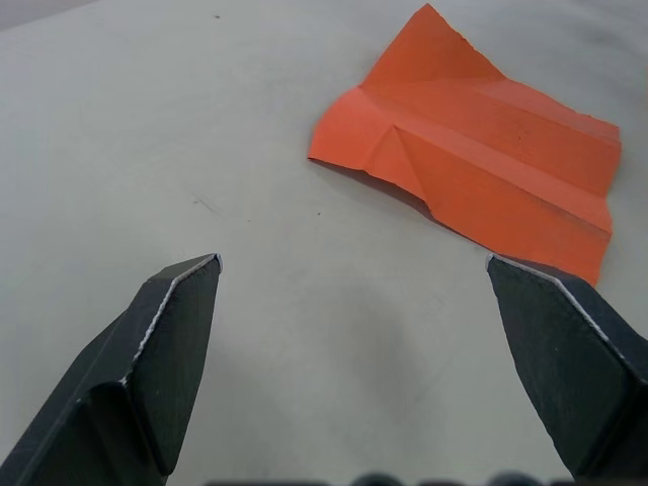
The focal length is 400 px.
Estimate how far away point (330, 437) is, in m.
0.12
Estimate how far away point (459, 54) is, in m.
0.23
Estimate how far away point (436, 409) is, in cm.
12.8
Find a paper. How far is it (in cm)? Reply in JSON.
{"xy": [513, 169], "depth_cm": 19.3}
